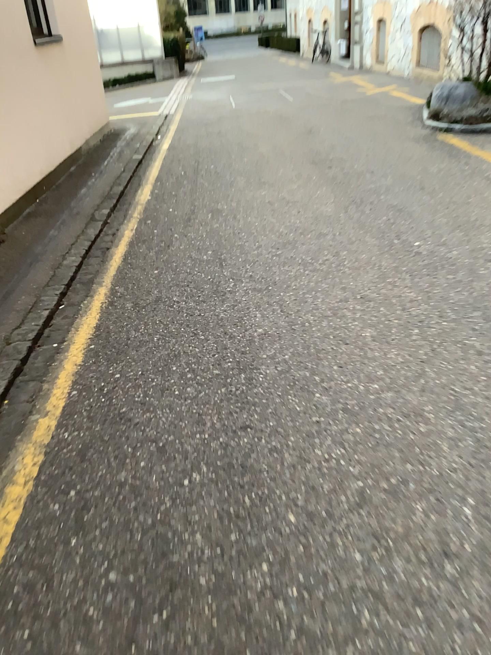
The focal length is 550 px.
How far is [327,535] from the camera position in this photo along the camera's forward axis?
1.54m

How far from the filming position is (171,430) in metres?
2.03

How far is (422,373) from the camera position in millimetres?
2182

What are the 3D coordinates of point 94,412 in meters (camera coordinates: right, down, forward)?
(-0.60, 0.37, 2.19)

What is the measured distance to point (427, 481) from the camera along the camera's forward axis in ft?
5.50

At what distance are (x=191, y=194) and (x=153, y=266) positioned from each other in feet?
5.19

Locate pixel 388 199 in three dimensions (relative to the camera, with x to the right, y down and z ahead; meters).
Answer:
(1.13, -0.95, 4.28)

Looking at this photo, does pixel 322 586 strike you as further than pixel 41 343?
No

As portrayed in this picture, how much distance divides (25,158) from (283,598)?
175 inches

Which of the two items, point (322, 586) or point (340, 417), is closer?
point (322, 586)

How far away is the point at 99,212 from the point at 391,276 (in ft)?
9.03

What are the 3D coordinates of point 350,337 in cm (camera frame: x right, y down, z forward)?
(48, 8, 249)

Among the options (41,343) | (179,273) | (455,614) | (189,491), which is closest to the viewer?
(455,614)

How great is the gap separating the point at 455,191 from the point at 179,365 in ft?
9.82

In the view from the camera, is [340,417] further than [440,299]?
No

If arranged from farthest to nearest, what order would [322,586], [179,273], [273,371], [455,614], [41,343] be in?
[179,273]
[41,343]
[273,371]
[322,586]
[455,614]

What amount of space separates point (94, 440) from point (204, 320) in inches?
37.8

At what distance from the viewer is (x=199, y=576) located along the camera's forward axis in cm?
147

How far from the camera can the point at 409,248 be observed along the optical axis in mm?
3381

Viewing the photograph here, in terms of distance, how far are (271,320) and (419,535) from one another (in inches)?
54.9

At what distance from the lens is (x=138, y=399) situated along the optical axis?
2232mm

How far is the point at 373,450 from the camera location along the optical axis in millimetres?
1824

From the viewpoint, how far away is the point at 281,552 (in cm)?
150
